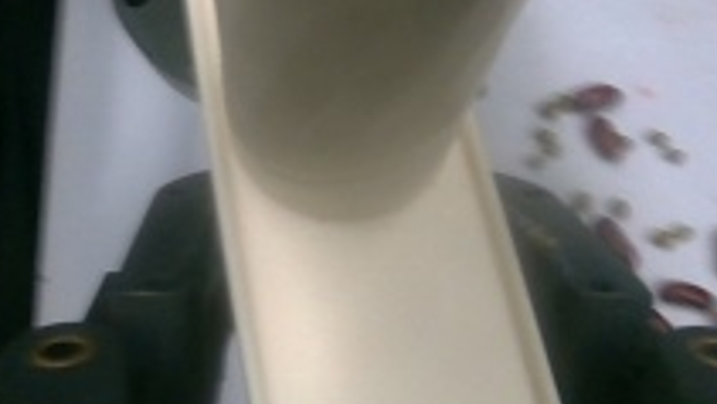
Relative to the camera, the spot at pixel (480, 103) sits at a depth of 231 mm.
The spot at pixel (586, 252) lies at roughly 88 mm from the camera.
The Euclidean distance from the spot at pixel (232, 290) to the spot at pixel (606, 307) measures 39 mm.
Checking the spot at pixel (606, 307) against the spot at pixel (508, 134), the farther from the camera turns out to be the spot at pixel (508, 134).
